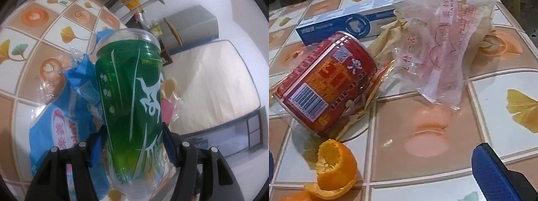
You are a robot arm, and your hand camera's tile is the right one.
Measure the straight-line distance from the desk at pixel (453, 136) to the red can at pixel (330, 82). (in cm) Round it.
About 11 centimeters
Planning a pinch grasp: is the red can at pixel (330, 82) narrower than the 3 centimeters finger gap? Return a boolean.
False
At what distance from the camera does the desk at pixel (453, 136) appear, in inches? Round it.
About 8 inches
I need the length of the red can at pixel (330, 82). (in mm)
About 87 millimeters
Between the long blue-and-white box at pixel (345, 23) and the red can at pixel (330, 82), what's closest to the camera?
The red can
